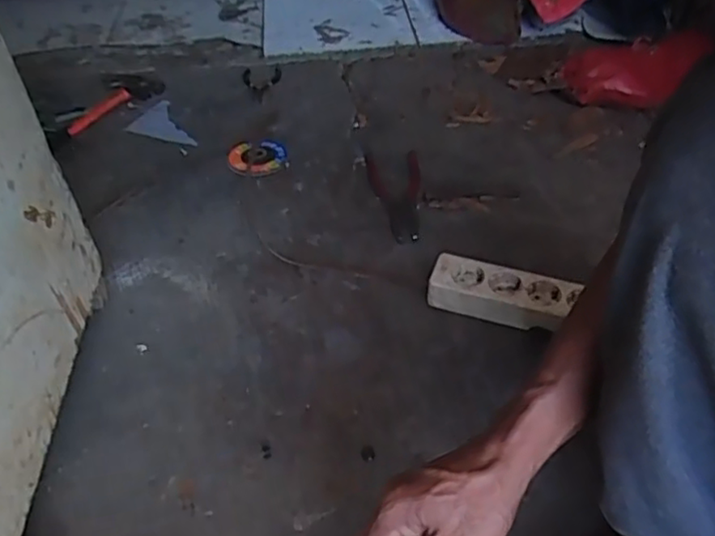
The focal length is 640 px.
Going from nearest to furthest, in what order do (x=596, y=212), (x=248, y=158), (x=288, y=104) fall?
(x=596, y=212) → (x=248, y=158) → (x=288, y=104)

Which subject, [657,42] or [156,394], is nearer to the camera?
[156,394]

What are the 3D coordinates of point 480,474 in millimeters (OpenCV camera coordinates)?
(76, 128, 393)

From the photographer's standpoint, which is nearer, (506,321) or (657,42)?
(506,321)

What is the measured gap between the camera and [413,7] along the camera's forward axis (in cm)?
134.6

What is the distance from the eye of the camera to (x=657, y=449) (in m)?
0.315

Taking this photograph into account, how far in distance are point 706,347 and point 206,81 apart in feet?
3.431

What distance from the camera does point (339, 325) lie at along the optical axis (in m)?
0.745

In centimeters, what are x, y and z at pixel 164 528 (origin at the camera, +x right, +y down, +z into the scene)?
(-17.0, 23.1, 58.2)

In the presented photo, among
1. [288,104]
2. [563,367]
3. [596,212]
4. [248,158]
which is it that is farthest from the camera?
[288,104]

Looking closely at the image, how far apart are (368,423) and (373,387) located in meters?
0.046

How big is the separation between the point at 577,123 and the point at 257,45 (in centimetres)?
62.3

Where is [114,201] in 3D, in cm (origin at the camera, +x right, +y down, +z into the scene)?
(-34.1, -9.4, 92.9)

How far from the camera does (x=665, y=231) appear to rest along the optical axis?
0.825 feet

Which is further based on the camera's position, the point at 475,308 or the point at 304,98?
the point at 304,98

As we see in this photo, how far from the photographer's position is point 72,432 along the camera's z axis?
64.5cm

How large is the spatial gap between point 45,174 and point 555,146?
697mm

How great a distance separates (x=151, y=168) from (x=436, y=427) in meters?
0.601

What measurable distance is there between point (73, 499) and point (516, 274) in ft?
1.645

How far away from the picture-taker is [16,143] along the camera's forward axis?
557mm

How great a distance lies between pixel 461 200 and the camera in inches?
34.45

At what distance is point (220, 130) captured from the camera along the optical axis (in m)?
1.022

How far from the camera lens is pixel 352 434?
63.5 cm
